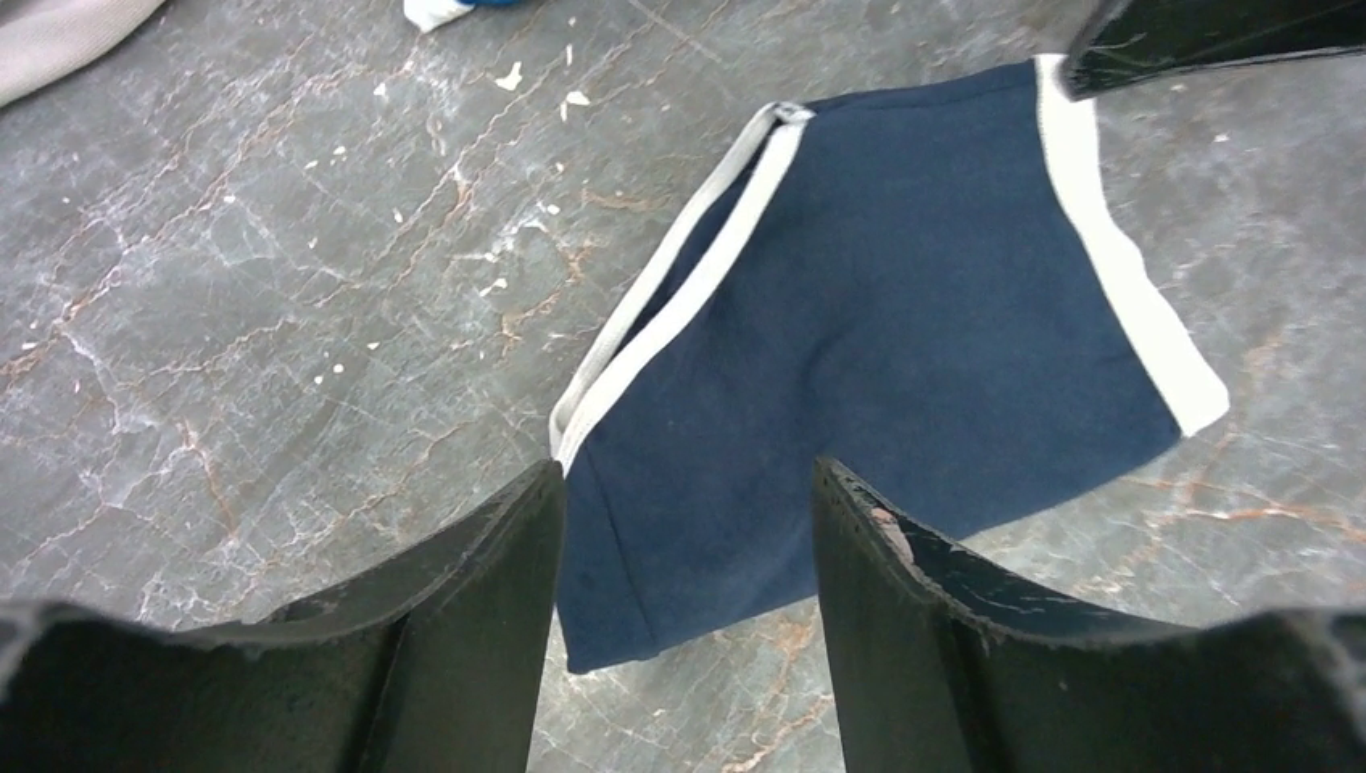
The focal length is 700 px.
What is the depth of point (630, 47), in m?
0.251
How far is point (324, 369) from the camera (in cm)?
23.1
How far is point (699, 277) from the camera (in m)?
0.226
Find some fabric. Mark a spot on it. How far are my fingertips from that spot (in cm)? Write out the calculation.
Where the fingertips would meet: at (684, 475), depth ≈ 14.9 cm
Fabric: at (894, 313), depth ≈ 23.1 cm
Forward = object depth − fingertip depth = 23.1 − 14.9 = 8.2 cm
Right of the fingertips ≈ 6.9 cm
Down from the fingertips ≈ -4.4 cm
Total distance = √(forward² + right² + down²) = √(8.2² + 6.9² + (-4.4)²) = 11.6 cm
